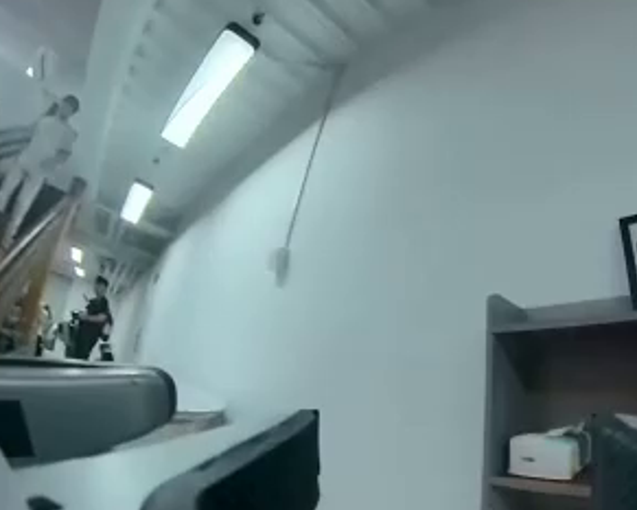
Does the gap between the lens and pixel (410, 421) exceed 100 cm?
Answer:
no
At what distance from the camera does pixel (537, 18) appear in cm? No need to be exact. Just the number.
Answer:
75
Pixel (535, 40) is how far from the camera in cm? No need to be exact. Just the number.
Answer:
72
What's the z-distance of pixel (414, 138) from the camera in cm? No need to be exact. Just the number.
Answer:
100
